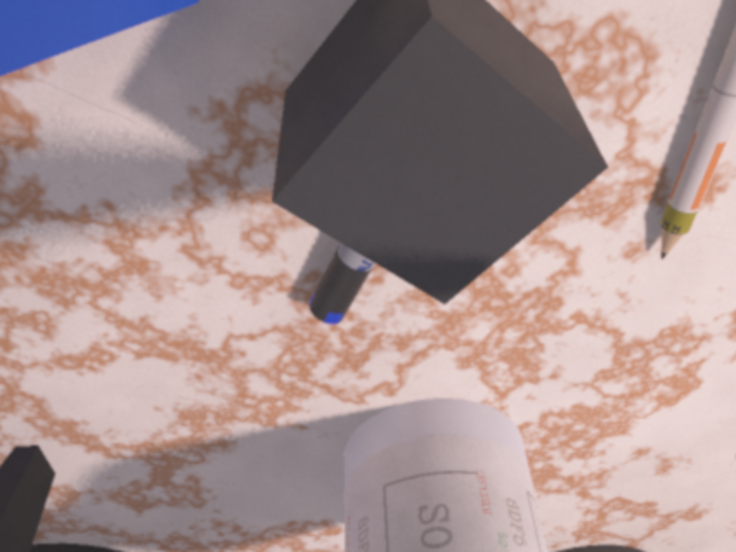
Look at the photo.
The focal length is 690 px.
Operator: Is the pen at (728, 94) nearer to the camera than the block at (430, 132), or the other way round?
(A) the block (B) the pen
Robot: A
Operator: Camera-to-battery at (340, 286) range?
(A) 29.6 cm (B) 17.8 cm
Robot: B
Operator: Tell me how far into the scene the spot at (172, 308) sits, measured from the camera.
(A) 9.9 cm (B) 19.6 cm
Robot: B
Operator: Say which is nearer to the lens: the spot at (615, 51) or the spot at (134, 443).
(A) the spot at (615, 51) (B) the spot at (134, 443)
Robot: A
Operator: Say the depth of the spot at (515, 113).
(A) 16.2 cm (B) 7.7 cm (C) 11.2 cm (D) 23.5 cm
Robot: C
Operator: Can you tell how far the spot at (674, 547) is from the camera?
(A) 6.5 cm (B) 30.4 cm (C) 14.1 cm
Robot: B
Operator: how about the spot at (425, 545), is it farther than 10 cm from the camera
(A) Yes (B) No
Robot: A
